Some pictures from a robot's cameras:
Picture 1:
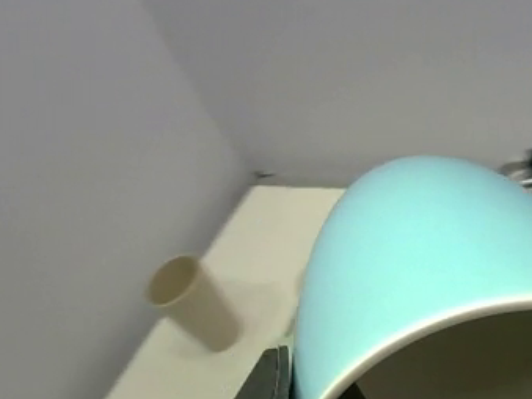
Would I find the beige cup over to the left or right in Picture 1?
left
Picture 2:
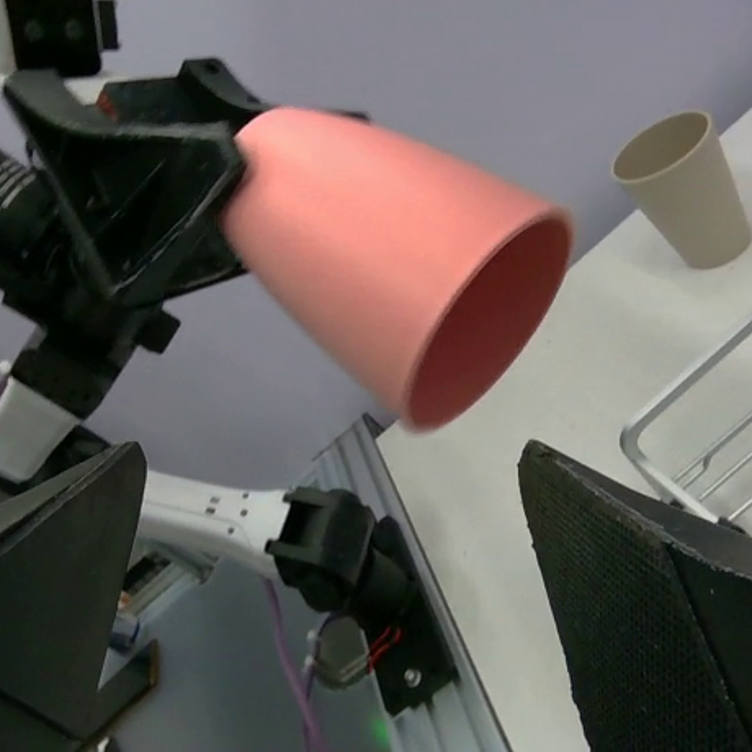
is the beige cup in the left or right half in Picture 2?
right
